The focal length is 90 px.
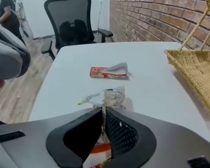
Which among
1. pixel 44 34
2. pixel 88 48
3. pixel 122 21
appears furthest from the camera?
pixel 44 34

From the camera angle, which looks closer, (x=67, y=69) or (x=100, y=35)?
(x=67, y=69)

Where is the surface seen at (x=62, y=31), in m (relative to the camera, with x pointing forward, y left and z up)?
(0.785, 0.472, 0.547)

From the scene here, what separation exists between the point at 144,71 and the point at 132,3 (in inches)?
39.95

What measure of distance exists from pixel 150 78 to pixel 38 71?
5.494 ft

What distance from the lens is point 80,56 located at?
0.274 m

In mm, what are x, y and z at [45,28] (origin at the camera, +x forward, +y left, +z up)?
(2007, 1817, 1597)

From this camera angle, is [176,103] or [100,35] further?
[100,35]

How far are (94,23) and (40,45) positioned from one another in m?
1.661

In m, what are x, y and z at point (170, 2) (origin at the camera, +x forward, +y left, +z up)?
(0.306, -0.397, 0.461)

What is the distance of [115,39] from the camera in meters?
1.691

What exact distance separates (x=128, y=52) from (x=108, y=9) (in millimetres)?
2433

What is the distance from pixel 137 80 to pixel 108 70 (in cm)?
7.5

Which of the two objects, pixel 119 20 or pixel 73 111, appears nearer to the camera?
pixel 73 111

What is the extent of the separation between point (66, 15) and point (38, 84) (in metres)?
1.033

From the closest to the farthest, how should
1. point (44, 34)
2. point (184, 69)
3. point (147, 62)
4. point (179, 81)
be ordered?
point (184, 69), point (179, 81), point (147, 62), point (44, 34)

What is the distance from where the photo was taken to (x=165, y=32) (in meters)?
0.435

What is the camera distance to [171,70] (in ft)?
0.741

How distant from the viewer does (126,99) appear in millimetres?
174

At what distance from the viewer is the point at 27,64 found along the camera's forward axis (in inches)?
2.44

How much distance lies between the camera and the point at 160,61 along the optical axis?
0.838ft

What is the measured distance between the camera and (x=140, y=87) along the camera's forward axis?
19.3 centimetres

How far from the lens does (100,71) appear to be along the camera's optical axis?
0.209 metres
